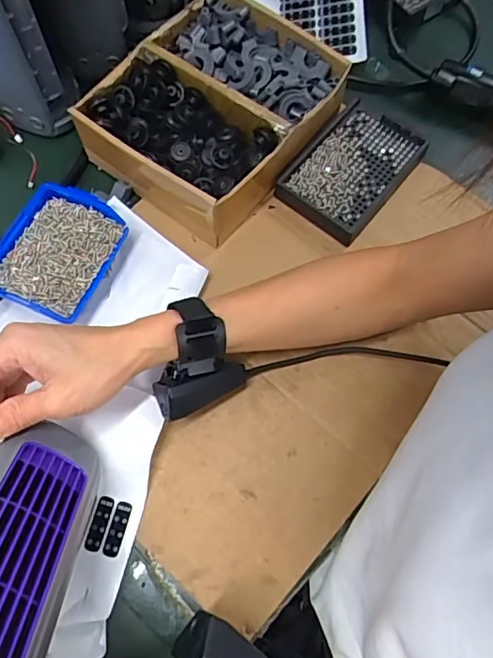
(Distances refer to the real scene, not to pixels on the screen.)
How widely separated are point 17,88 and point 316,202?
0.973ft

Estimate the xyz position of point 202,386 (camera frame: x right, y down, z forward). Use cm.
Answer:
(-3.4, 4.4, 40.7)

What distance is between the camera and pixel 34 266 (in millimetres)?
448

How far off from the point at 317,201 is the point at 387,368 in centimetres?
17.1

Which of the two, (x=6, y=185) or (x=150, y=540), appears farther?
(x=6, y=185)

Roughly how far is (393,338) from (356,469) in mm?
121

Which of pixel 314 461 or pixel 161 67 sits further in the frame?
pixel 161 67

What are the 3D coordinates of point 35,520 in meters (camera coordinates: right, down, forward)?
(-0.127, 0.116, 0.321)

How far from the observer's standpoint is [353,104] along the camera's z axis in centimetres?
54.6

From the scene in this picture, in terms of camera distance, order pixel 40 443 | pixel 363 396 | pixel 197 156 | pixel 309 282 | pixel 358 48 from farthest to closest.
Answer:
pixel 358 48, pixel 197 156, pixel 363 396, pixel 309 282, pixel 40 443

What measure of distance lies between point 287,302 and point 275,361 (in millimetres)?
76

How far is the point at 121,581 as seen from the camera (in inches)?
15.58

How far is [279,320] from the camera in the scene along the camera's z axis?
0.398 meters

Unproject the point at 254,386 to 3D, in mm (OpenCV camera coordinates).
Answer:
(7, 49, 452)

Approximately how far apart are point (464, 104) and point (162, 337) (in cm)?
41.7

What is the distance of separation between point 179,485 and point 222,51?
16.31 inches

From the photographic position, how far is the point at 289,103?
499 millimetres

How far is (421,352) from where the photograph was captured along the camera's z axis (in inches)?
18.60

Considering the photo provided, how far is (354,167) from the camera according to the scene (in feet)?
1.690

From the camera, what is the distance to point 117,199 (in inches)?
19.64

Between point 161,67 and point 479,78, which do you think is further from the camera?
point 479,78

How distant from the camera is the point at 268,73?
0.510 m

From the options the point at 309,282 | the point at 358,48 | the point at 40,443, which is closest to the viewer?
the point at 40,443
